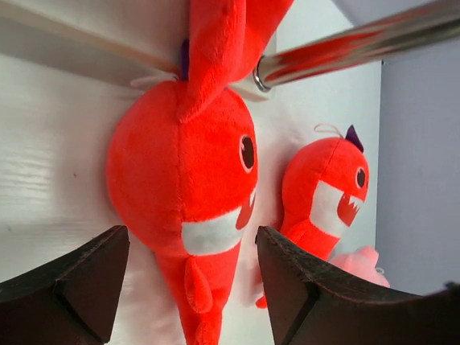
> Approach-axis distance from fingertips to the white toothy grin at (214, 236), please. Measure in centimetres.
Around 2.4 cm forward.
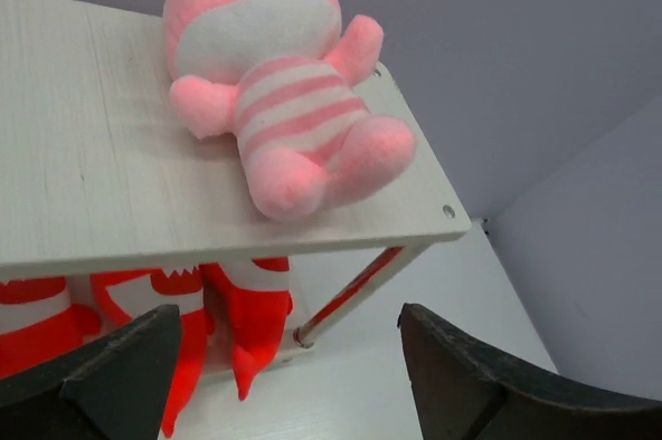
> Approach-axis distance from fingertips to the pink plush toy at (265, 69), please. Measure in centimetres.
Around 15.9 cm forward.
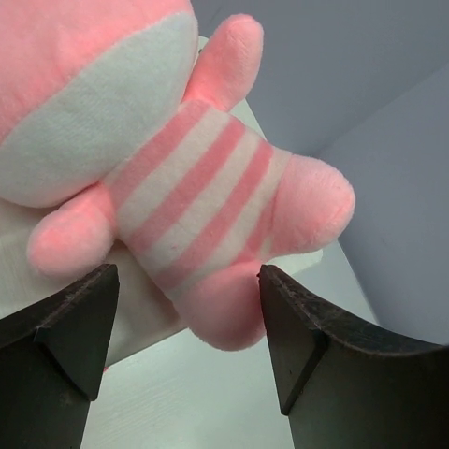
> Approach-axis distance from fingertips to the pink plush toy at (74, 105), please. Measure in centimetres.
Around 2.4 cm forward.
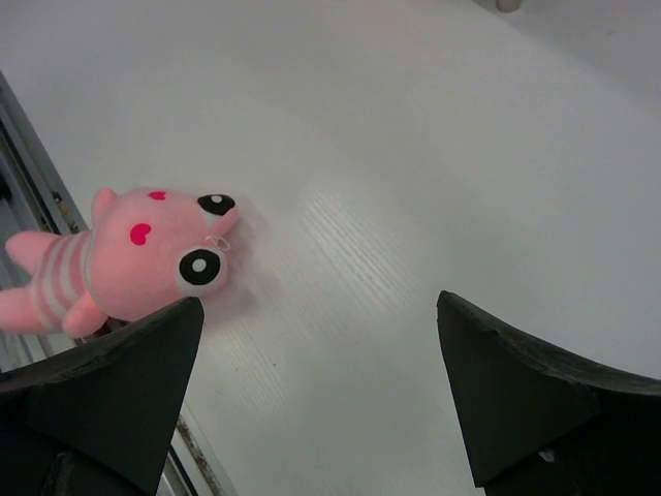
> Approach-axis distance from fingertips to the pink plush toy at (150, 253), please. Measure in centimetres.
Around 10.5 cm forward.
